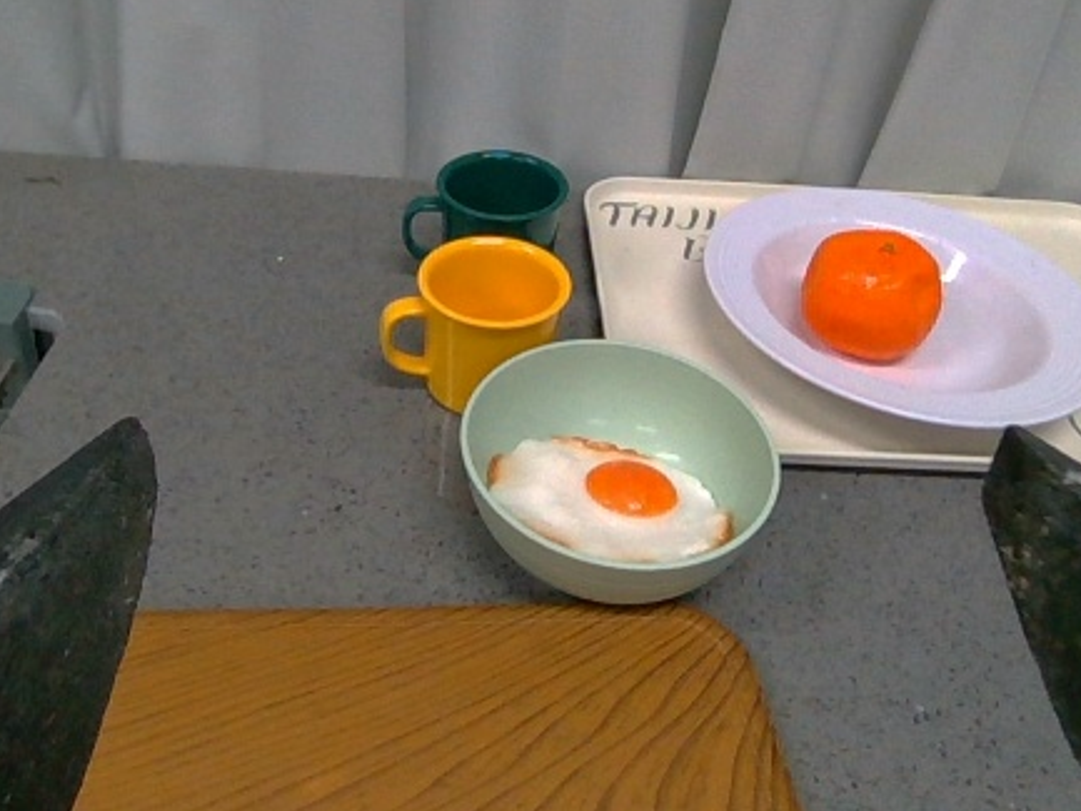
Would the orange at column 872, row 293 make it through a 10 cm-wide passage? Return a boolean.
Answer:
true
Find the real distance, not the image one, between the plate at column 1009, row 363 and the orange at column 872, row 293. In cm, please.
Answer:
11.2 cm
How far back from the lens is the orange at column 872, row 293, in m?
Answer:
0.538 m
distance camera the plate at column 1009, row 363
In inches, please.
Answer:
22.7 in
